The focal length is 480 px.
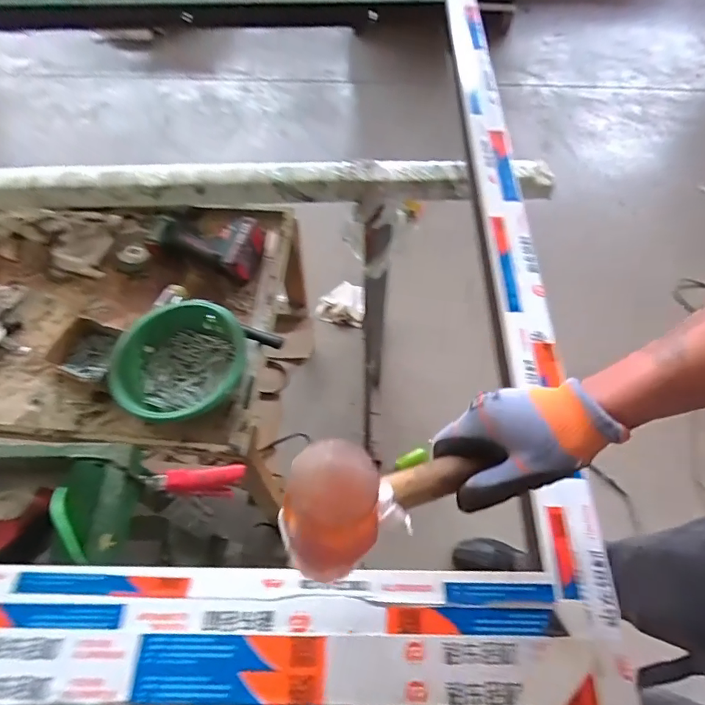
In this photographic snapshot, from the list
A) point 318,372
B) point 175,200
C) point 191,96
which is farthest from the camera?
point 191,96

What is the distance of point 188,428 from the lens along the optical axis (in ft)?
2.728

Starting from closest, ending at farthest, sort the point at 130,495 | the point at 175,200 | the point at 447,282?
the point at 130,495
the point at 175,200
the point at 447,282

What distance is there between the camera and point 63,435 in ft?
2.595

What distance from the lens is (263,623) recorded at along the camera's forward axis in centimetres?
40.5

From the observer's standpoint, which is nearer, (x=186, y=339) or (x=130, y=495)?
(x=130, y=495)

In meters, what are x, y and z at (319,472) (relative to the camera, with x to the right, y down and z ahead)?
(-0.021, 0.077, 0.306)

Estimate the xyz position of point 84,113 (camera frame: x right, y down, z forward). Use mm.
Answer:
(-1189, -1059, 2122)

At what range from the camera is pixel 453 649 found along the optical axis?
39.3cm

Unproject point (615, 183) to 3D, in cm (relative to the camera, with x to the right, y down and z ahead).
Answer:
(117.5, -75.3, 213.6)

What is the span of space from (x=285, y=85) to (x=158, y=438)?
85.79 inches

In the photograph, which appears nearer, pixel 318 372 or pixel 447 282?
pixel 318 372

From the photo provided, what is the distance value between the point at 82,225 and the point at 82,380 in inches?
14.20

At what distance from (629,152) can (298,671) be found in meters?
2.647

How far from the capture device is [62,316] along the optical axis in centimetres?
93.1

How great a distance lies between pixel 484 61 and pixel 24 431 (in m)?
1.022

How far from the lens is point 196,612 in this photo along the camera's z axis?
16.16 inches

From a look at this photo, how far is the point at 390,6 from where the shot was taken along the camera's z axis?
0.993 m

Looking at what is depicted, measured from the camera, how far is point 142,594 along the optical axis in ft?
1.378

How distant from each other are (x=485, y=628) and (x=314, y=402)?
101.2 cm

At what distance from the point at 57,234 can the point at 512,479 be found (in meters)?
1.028

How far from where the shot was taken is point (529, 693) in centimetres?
37.7

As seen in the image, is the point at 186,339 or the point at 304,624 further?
the point at 186,339
